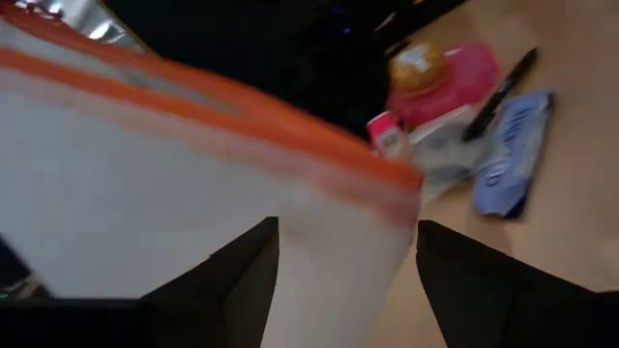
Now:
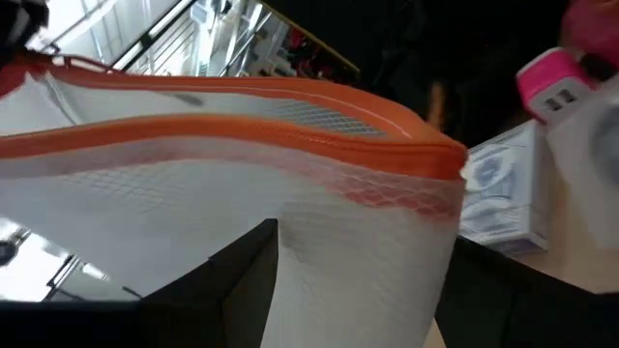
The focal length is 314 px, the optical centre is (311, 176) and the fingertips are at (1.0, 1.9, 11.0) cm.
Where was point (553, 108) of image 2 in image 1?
[386, 145]
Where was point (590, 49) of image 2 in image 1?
[401, 117]
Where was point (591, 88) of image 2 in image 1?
[403, 136]
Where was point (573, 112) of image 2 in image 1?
[395, 148]
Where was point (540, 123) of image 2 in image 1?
[380, 152]
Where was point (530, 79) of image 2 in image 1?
[375, 127]
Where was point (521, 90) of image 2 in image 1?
[371, 133]
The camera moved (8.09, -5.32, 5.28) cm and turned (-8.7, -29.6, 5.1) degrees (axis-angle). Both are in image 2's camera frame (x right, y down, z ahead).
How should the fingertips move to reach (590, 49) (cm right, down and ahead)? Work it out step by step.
In image 1: (401, 117)
Lens distortion: small
With the camera's turn undone = (401, 117) rotated by (8.7, 29.6, -5.1) degrees = (633, 11)
Parallax in x = 633 − 590 = 43 px
Pixels from centre = 633 − 311 = 322 px
Depth = (focal length × move right − pixels from centre × move ahead) / parallax = (314 × 8.09 − 322 × 5.28) / 43 = (2540.26 − 1700.16) / 43 = 840.1 / 43 = 19.5 cm
Right of the camera ≈ 17.5 cm
Down from the camera ≈ -8.0 cm
Offset = (right, down, depth) − fingertips = (17.5, -8.0, 19.5) − (1.0, 1.9, 11.0) = (16.5, -9.9, 8.5) cm
Would the fingertips close on that exact spot? no
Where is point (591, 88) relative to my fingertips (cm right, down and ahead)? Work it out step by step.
In image 1: (403, 136)
Lens distortion: small
With the camera's turn undone = (403, 136) rotated by (8.7, 29.6, -5.1) degrees = (637, 38)
Parallax in y = 38 − 88 = -50 px
Pixels from centre = 38 − 176 = -138 px
Depth = (focal length × move down − pixels from centre × move ahead) / parallax = (314 × (-5.32) − (-138) × 5.28) / (-50) = (-1670.48 − (-728.64)) / (-50) = -941.84 / (-50) = 18.8 cm
Right of the camera ≈ 17.0 cm
Down from the camera ≈ -5.4 cm
Offset = (right, down, depth) − fingertips = (17.0, -5.4, 18.8) − (1.0, 1.9, 11.0) = (16.0, -7.3, 7.8) cm
Would the fingertips close on that exact spot? no
